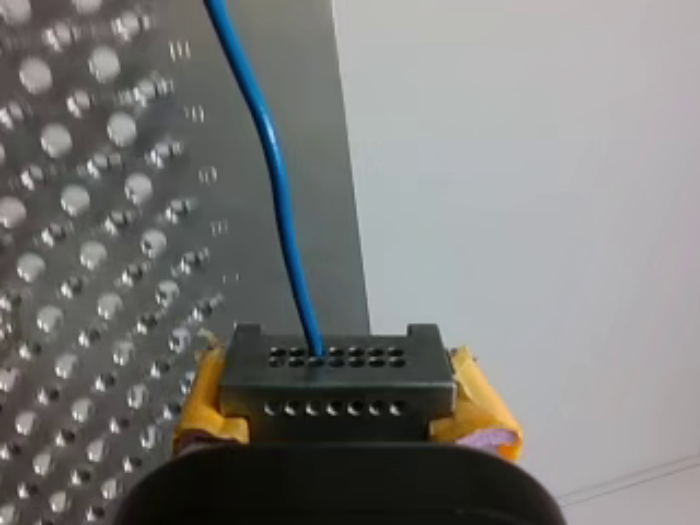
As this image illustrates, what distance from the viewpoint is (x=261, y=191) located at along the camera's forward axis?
0.225 metres

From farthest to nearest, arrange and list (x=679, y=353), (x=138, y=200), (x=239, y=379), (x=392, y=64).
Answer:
(x=679, y=353), (x=392, y=64), (x=138, y=200), (x=239, y=379)

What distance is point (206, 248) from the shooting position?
22.8 cm

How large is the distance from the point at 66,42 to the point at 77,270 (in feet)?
0.238

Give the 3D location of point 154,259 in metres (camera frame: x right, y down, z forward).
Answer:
(-0.067, -0.001, 0.224)

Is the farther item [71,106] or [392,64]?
[392,64]

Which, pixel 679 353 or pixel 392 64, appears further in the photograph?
pixel 679 353

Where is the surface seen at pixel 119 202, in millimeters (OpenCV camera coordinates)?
(-76, -20, 214)

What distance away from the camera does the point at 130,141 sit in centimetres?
20.7

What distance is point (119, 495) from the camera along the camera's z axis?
25.8cm

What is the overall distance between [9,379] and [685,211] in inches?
40.35

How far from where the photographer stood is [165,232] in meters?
0.222

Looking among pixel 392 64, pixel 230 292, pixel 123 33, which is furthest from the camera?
pixel 392 64

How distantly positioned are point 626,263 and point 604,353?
186 millimetres

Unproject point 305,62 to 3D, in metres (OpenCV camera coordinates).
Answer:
(-0.014, -0.064, 0.212)

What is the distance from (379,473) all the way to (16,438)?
0.205 m

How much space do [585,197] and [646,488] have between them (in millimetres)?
725

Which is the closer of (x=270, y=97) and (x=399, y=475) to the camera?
(x=399, y=475)

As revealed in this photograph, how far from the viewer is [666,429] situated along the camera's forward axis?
1294 mm

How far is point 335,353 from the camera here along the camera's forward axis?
121 mm

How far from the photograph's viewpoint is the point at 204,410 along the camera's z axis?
0.111 metres

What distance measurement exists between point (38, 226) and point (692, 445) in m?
1.417

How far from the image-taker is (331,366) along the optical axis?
0.118 metres
